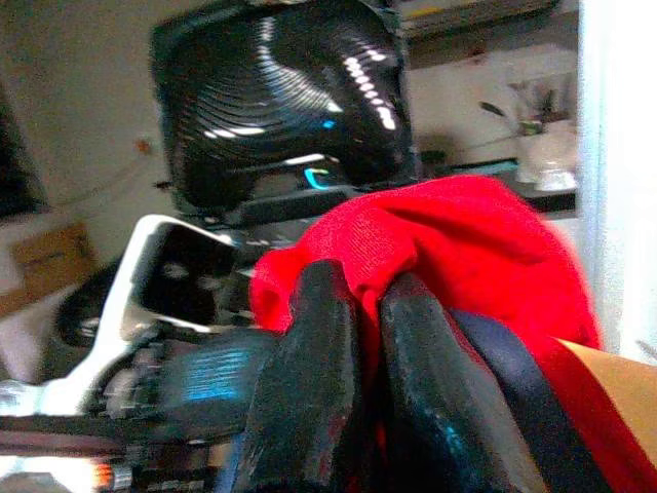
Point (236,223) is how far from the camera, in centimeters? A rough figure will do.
82 centimeters
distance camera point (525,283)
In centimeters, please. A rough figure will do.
11 centimeters
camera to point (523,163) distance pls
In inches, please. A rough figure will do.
40 inches
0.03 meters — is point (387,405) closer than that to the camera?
no
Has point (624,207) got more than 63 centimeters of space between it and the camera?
no
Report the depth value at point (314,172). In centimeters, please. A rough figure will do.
74 centimeters
